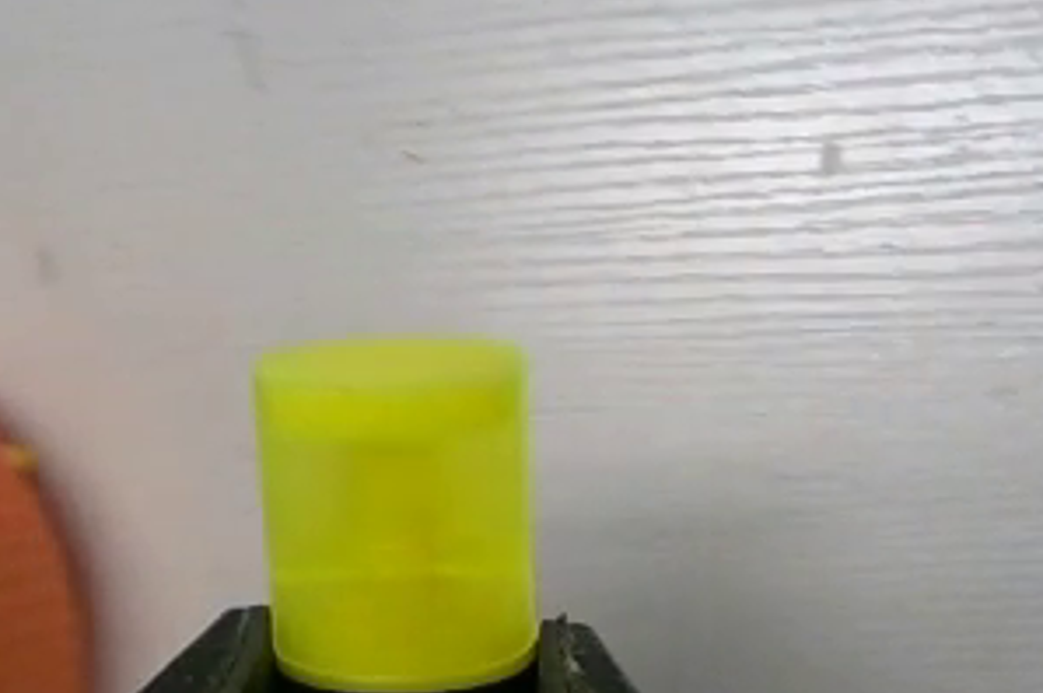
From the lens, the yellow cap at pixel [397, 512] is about 12.9 centimeters away.
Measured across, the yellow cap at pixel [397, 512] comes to 2.5 centimeters.
